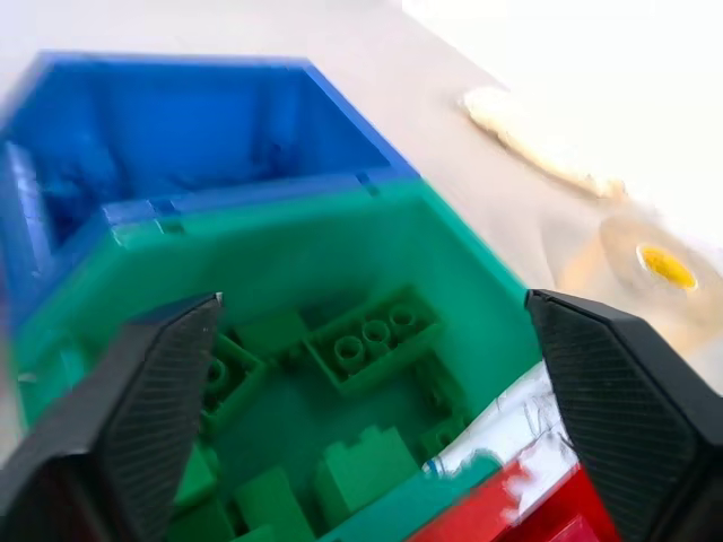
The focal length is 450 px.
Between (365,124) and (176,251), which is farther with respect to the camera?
(365,124)

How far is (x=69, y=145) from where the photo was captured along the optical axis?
21.0 centimetres

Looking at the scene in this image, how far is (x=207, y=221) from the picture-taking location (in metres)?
0.15

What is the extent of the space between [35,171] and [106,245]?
3.62 inches

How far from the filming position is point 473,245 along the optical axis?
19.3 centimetres

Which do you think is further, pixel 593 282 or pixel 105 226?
pixel 593 282

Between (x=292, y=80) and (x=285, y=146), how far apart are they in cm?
4.1

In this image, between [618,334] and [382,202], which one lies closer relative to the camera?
[618,334]

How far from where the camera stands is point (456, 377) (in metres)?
0.21

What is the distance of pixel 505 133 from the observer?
1.487 feet

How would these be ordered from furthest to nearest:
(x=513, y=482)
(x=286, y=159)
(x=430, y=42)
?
1. (x=430, y=42)
2. (x=286, y=159)
3. (x=513, y=482)

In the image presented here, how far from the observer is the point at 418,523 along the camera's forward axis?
11.4cm

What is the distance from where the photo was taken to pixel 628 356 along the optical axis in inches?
2.68

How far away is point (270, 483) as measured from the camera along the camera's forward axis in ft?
0.51

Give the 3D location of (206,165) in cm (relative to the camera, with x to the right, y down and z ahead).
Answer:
(-8.7, -6.1, 26.0)

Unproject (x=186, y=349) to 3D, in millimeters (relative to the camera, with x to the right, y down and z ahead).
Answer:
(-30, 14, 80)

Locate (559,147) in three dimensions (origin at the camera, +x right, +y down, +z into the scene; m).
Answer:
(0.203, -0.121, 0.440)

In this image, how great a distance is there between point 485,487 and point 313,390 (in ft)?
0.32

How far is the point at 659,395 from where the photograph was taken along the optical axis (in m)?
0.06

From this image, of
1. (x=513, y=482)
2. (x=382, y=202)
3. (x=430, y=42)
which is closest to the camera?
(x=513, y=482)

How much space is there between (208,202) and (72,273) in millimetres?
47

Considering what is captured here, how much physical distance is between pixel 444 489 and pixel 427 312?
10.1cm

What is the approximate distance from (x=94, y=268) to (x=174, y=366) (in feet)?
0.26
